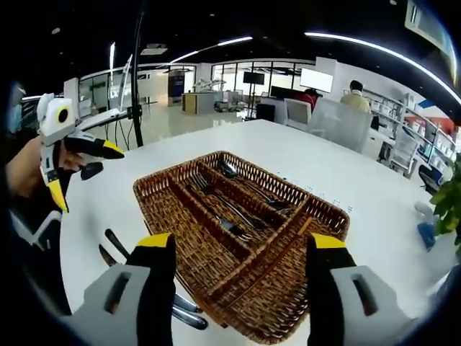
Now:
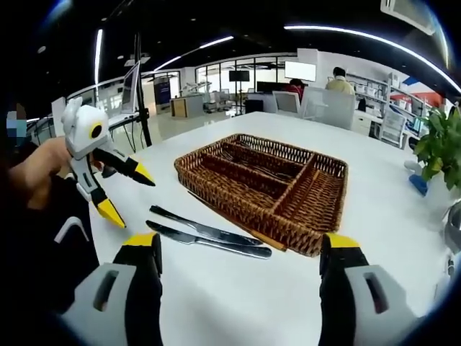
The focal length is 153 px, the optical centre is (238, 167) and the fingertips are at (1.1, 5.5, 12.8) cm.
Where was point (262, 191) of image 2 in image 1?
[223, 243]
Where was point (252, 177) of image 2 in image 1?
[212, 225]
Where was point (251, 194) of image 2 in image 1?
[209, 244]
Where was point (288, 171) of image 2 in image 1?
[266, 219]
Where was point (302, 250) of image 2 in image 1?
[250, 331]
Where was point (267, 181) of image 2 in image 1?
[227, 236]
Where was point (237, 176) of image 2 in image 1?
[198, 216]
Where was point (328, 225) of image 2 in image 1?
[294, 307]
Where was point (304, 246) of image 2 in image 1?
[252, 327]
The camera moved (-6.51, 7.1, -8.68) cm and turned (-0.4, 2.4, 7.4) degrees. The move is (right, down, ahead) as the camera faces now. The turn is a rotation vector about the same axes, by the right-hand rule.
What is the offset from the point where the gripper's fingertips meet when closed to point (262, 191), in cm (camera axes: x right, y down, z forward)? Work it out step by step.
Same point in image 1: (223, 243)
Lens distortion: too large to triangulate
Estimated depth ≈ 29.9 cm
Right of the camera = (x - centre x) · depth / focal length = (262 - 238) · 29.9 / 153 = 4.7 cm
Down from the camera = (y - centre y) · depth / focal length = (191 - 167) · 29.9 / 153 = 4.7 cm
Offset = (right, down, depth) - fingertips = (4.7, 4.7, 29.9) - (1.1, 5.5, 12.8) = (3.6, -0.8, 17.1) cm
Would the fingertips close on that exact spot? no
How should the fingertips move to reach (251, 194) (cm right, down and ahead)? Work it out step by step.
Same point in image 1: (209, 244)
Lens distortion: too large to triangulate
Estimated depth ≈ 29.9 cm
Right of the camera = (x - centre x) · depth / focal length = (251 - 238) · 29.9 / 153 = 2.5 cm
Down from the camera = (y - centre y) · depth / focal length = (194 - 167) · 29.9 / 153 = 5.3 cm
Offset = (right, down, depth) - fingertips = (2.5, 5.3, 29.9) - (1.1, 5.5, 12.8) = (1.4, -0.2, 17.1) cm
Would the fingertips close on that exact spot? no
